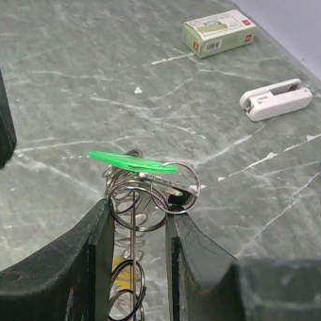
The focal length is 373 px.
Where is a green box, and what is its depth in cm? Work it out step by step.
Pixel: (220, 32)
Edge pixels: (183, 42), (253, 24)
Size in pixels = √((253 − 183)² + (42 − 24)²) = 72 px
Actual size ≈ 12.0 cm
Distance from the camera = focal length × actual size ÷ size in pixels = 373 × 12.0 ÷ 72 = 62.2 cm
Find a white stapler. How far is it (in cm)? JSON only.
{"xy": [277, 97], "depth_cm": 51.9}
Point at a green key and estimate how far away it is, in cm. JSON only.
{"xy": [131, 163], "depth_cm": 13.1}
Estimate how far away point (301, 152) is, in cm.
50.0
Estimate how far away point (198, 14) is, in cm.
67.2
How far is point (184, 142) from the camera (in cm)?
48.9
